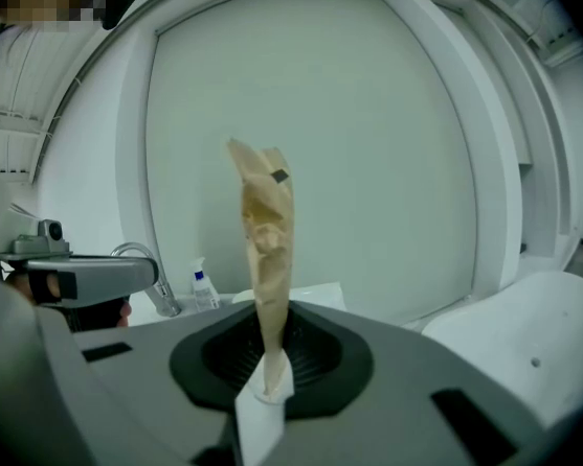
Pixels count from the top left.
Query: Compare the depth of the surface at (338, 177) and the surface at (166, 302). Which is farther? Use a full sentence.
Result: Between the surface at (338, 177) and the surface at (166, 302), the greater distance from the camera belongs to the surface at (338, 177).
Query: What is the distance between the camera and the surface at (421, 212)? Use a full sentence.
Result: From where the picture was taken, the surface at (421, 212) is about 49.1 cm away.
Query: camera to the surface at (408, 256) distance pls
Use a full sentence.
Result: The camera sees the surface at (408, 256) at a depth of 52.2 cm.
